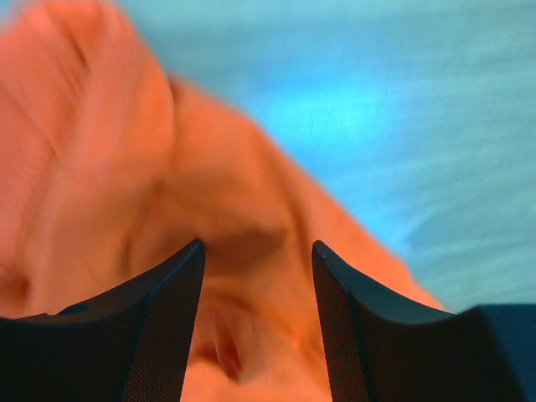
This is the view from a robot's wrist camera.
**Give me the side offset to the wrinkled orange cloth at column 126, row 165, measured from the fingertips. Give it in centimetres. No need to be exact.**
5 centimeters left

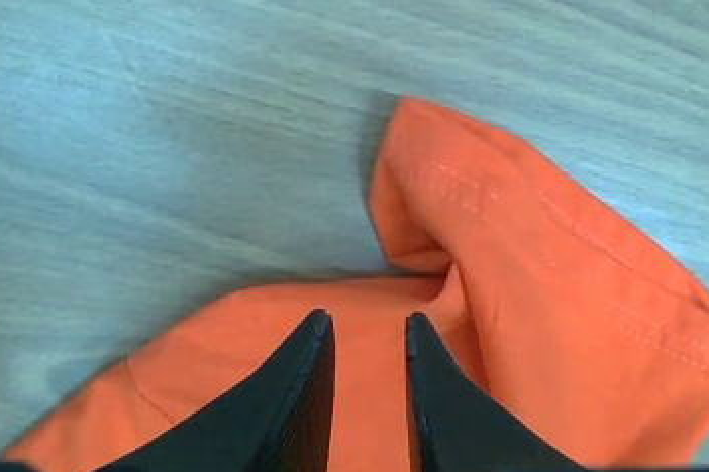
**Give me the side offset to the orange cloth at column 588, row 331, measured from the fingertips. Give it in centimetres. No need to be exact.**
7 centimeters right

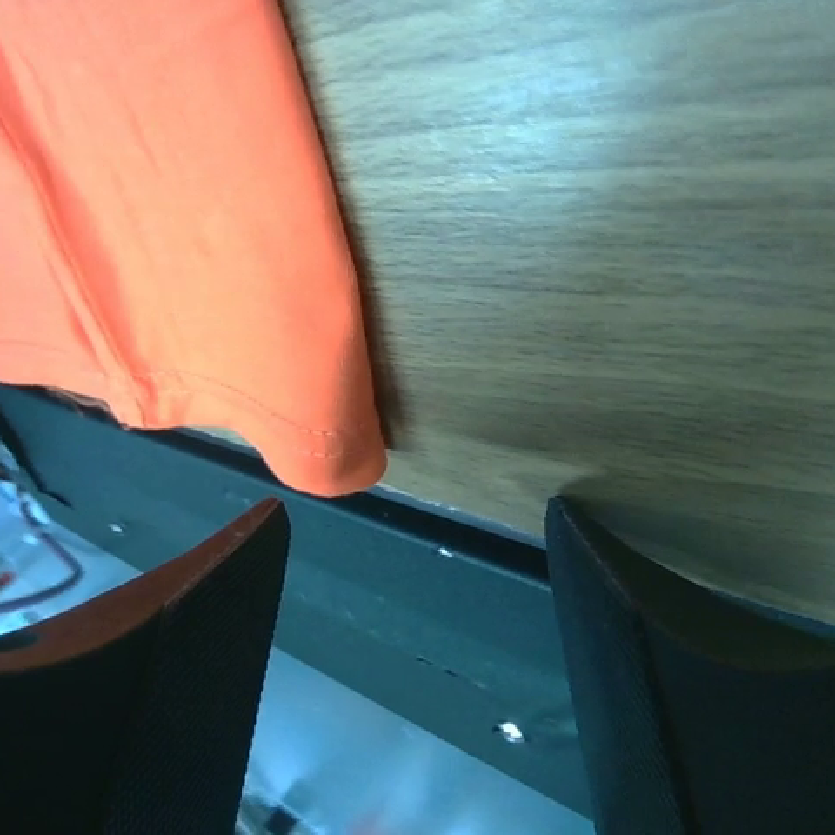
**Give me the side offset to the wrinkled orange cloth at column 106, row 173, measured from the fingertips. Give it in centimetres. No need to be exact.**
7 centimeters left

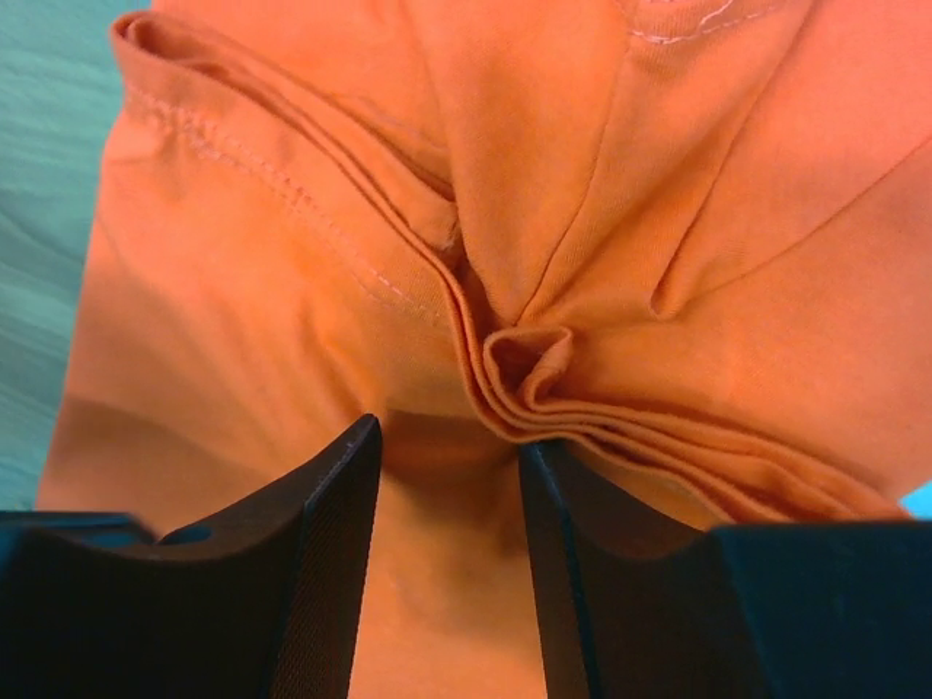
**Give me the side offset to the wrinkled orange cloth at column 626, row 229, measured from the fingertips. Give it in centimetres. No need to be exact.**
4 centimeters right

